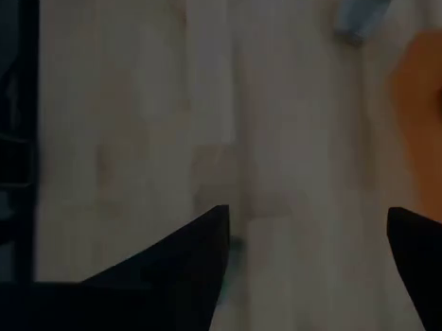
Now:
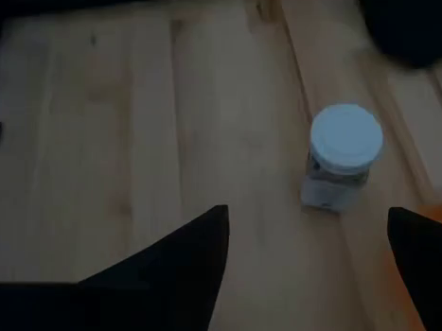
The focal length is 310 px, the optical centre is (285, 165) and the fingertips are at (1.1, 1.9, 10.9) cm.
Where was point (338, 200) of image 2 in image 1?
[365, 22]
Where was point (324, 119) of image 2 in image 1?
out of view
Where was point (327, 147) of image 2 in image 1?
out of view
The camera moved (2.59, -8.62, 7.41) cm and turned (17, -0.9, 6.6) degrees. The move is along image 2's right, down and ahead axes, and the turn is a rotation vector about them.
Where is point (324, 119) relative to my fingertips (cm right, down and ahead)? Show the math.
Same point in image 1: out of view, so can't triangulate
Estimated depth ≈ 19.3 cm
Right of the camera = (x - centre x) * depth / focal length = (324 - 285) * 19.3 / 310 = 2.4 cm
Down from the camera = (y - centre y) * depth / focal length = (119 - 165) * 19.3 / 310 = -2.9 cm
Offset = (right, down, depth) - fingertips = (2.4, -2.9, 19.3) - (1.1, 1.9, 10.9) = (1.3, -4.8, 8.4) cm
Between the fingers? no
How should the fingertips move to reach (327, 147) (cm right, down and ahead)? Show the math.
Same point in image 1: out of view, so can't triangulate
Estimated depth ≈ 18.6 cm
Right of the camera = (x - centre x) * depth / focal length = (327 - 285) * 18.6 / 310 = 2.5 cm
Down from the camera = (y - centre y) * depth / focal length = (147 - 165) * 18.6 / 310 = -1.1 cm
Offset = (right, down, depth) - fingertips = (2.5, -1.1, 18.6) - (1.1, 1.9, 10.9) = (1.4, -3.0, 7.7) cm
Between the fingers? no
